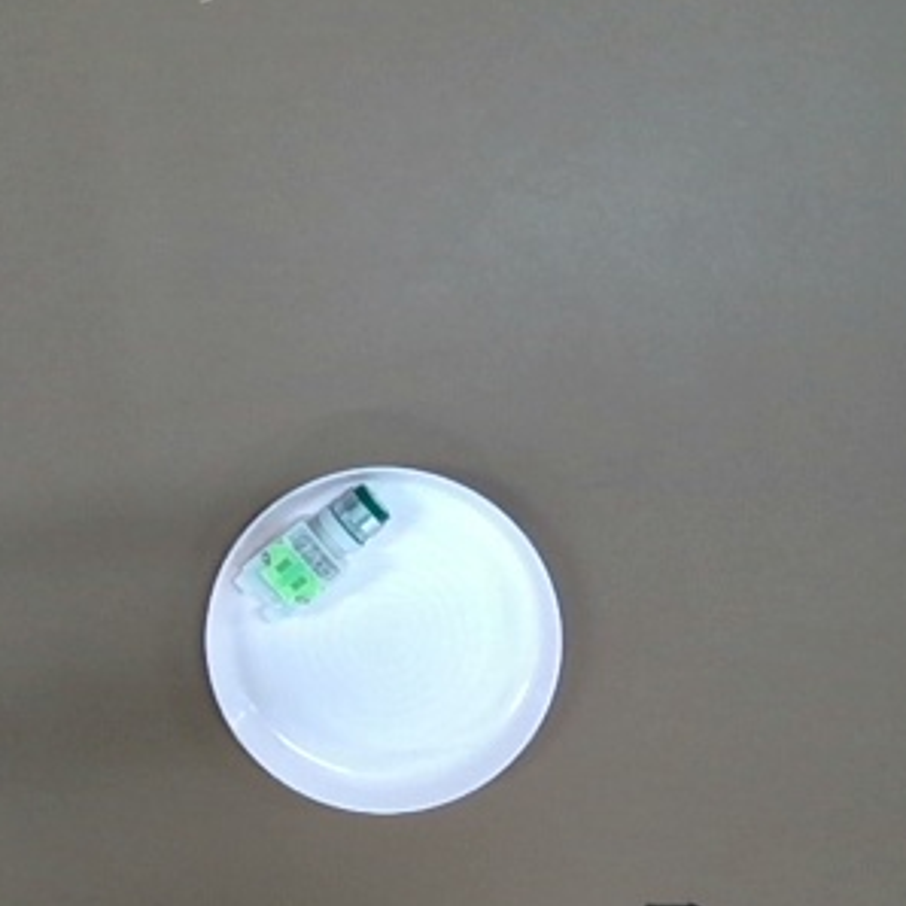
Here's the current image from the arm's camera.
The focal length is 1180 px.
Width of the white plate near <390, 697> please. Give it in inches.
7.2 in

